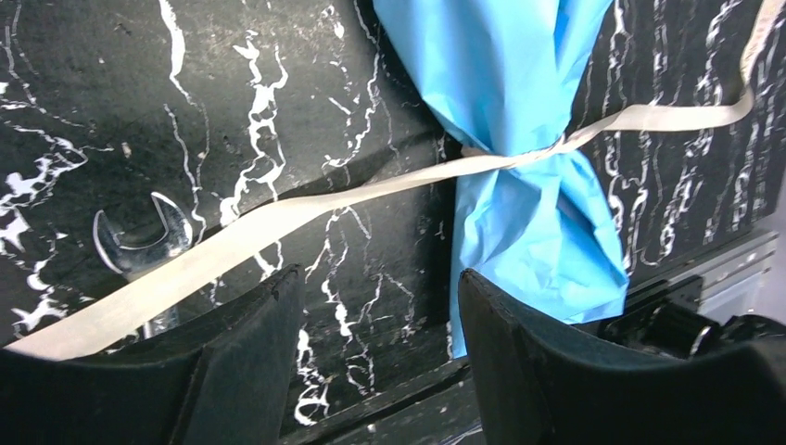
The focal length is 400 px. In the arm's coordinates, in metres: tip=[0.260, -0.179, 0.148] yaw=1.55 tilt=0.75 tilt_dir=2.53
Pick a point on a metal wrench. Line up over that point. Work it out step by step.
Metal wrench: pixel (132, 260)
Where the gripper would land: (292, 205)
Gap right in the image ≈ -0.093 m
Gap up in the image ≈ -0.024 m
Image right, in the arm's axes = (cos(yaw), sin(yaw)) = (cos(1.55), sin(1.55)) = (0.021, 1.000)
Image up, in the arm's axes = (-sin(yaw), cos(yaw)) = (-1.000, 0.021)
Move = gap right × image right + gap up × image up = -0.093 × (0.021, 1.000) + (-0.024) × (-1.000, 0.021) = (0.022, -0.094) m
Goal = tip + move = (0.260, -0.179) + (0.022, -0.094) = (0.282, -0.273) m
Length of the move = √(0.022² + (-0.094)²) = 0.097 m
Lined up before the move (within 0.02 m)? 0.097 ≥ 0.02, so no
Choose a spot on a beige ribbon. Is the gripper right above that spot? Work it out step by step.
Beige ribbon: pixel (99, 324)
Where the gripper would land: (292, 205)
Gap right in the image ≈ -0.114 m
Gap up in the image ≈ -0.060 m
Image right, in the arm's axes = (cos(yaw), sin(yaw)) = (cos(1.55), sin(1.55)) = (0.021, 1.000)
Image up, in the arm's axes = (-sin(yaw), cos(yaw)) = (-1.000, 0.021)
Move = gap right × image right + gap up × image up = -0.114 × (0.021, 1.000) + (-0.060) × (-1.000, 0.021) = (0.058, -0.115) m
Goal = tip + move = (0.260, -0.179) + (0.058, -0.115) = (0.318, -0.294) m
Length of the move = √(0.058² + (-0.115)²) = 0.129 m
Lined up (within 0.02 m)? 0.129 ≥ 0.02, so no
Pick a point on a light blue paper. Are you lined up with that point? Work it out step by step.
Light blue paper: pixel (495, 53)
Where the gripper would land: (292, 205)
Gap right in the image ≈ 0.095 m
Gap up in the image ≈ 0.089 m
Image right, in the arm's axes = (cos(yaw), sin(yaw)) = (cos(1.55), sin(1.55)) = (0.021, 1.000)
Image up, in the arm's axes = (-sin(yaw), cos(yaw)) = (-1.000, 0.021)
Move = gap right × image right + gap up × image up = 0.095 × (0.021, 1.000) + 0.089 × (-1.000, 0.021) = (-0.087, 0.097) m
Goal = tip + move = (0.260, -0.179) + (-0.087, 0.097) = (0.173, -0.082) m
Length of the move = √((-0.087)² + 0.097²) = 0.130 m
Lined up (within 0.02 m)? 0.130 ≥ 0.02, so no
